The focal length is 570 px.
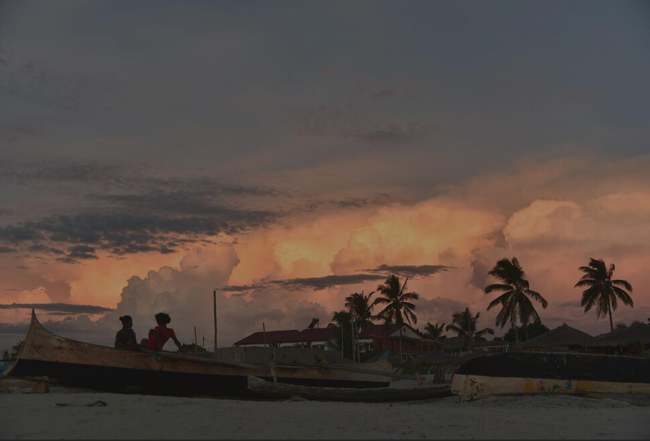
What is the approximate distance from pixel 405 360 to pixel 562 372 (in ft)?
145

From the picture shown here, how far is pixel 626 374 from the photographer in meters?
13.3

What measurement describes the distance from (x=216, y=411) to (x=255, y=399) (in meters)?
5.14

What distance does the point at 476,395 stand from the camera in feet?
41.5

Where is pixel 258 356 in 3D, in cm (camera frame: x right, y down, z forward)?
(-620, 1259, 5331)

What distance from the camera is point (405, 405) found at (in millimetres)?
12352

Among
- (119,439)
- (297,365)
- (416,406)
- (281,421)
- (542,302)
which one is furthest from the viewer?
(542,302)

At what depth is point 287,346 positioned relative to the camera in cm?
6869

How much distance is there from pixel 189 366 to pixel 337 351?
45.5 metres

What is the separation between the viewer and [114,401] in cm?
1032

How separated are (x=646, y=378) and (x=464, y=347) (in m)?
65.0

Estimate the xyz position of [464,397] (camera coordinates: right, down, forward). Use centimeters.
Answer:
(311, 396, 1282)

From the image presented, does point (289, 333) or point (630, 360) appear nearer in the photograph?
point (630, 360)

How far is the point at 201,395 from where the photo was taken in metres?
13.7

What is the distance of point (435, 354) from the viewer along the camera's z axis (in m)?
38.7

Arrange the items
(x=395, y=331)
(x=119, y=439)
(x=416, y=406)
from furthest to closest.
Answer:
(x=395, y=331), (x=416, y=406), (x=119, y=439)

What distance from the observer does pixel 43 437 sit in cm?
655

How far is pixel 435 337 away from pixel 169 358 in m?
67.3

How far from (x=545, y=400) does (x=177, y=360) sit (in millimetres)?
8080

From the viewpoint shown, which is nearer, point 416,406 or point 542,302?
point 416,406

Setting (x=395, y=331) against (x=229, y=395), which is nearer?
(x=229, y=395)

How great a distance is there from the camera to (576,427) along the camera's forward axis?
7328 millimetres

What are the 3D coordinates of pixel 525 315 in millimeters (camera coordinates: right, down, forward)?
(15329, 7217, 43781)
